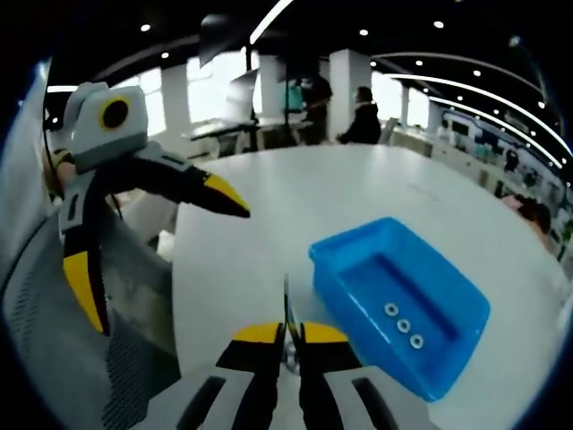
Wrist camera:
[request] what's the real distance the surface at column 244, row 233 to the surface at column 336, row 121
(in metres)
[reply] around 4.06m
[request] Am I right that the surface at column 309, row 131 is closer to the camera than the surface at column 244, row 233, or not? Yes or no?
[reply] no
[request] How far does the surface at column 336, row 121 lie from the point of view of this shot? (in metres)
[reply] around 3.45m
[request] Depth of the surface at column 238, row 137 from the viewer? (in metres)
[reply] around 1.87m
[request] At what distance from the camera does the surface at column 428, row 161 appear? (in metres)
[reply] around 0.72m
